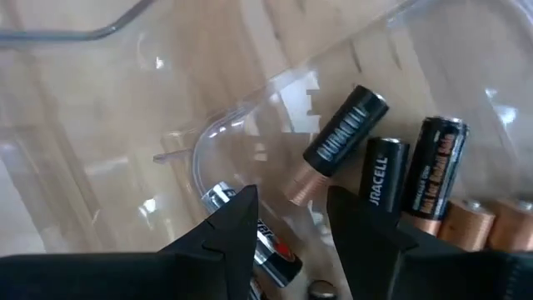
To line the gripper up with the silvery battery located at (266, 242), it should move 0.5 inches to the left and 0.8 inches down.
